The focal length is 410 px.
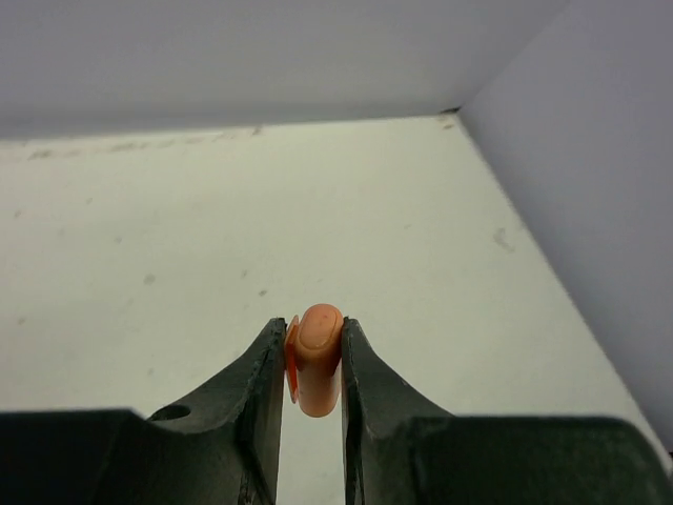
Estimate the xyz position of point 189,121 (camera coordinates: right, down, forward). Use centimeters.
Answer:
(-18.1, -15.8, 48.1)

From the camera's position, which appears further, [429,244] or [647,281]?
[647,281]

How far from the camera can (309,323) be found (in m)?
0.13

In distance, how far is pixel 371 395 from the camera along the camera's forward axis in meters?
0.08

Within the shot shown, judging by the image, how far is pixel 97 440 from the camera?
0.03 meters

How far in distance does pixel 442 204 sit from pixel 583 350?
0.34 metres

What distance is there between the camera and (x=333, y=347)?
12.8 centimetres

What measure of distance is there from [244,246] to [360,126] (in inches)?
12.29

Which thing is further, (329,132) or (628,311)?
(628,311)

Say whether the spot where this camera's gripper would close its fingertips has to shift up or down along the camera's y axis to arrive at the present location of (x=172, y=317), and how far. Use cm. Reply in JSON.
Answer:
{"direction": "down", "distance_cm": 3.2}

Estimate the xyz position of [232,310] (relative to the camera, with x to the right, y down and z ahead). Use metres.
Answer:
(-0.109, 0.054, 0.405)

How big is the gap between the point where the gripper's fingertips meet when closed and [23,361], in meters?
0.28

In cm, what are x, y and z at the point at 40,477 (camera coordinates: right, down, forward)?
(-2.2, 1.6, 3.0)

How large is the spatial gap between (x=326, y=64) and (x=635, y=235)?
566mm

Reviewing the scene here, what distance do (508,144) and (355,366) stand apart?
79.4 cm

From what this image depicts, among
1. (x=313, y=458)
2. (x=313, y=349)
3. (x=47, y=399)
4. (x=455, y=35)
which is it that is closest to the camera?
(x=313, y=349)

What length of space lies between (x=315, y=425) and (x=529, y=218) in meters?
0.60

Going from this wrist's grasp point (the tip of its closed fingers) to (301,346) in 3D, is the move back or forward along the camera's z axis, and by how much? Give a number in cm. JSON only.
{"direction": "back", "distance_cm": 2.2}

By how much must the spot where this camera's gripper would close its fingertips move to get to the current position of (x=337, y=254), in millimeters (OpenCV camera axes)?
(1, -27, 357)

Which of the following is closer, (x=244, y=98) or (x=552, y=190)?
(x=244, y=98)

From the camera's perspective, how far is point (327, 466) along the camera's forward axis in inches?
15.07

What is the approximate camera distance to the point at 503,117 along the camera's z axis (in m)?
0.78

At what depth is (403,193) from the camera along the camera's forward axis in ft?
2.05

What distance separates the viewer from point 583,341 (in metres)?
0.70

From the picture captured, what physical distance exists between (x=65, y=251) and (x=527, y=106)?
0.75 metres

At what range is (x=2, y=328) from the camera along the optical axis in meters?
0.31

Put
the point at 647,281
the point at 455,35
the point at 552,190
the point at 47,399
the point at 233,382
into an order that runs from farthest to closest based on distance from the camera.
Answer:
the point at 552,190 > the point at 647,281 > the point at 455,35 > the point at 47,399 > the point at 233,382
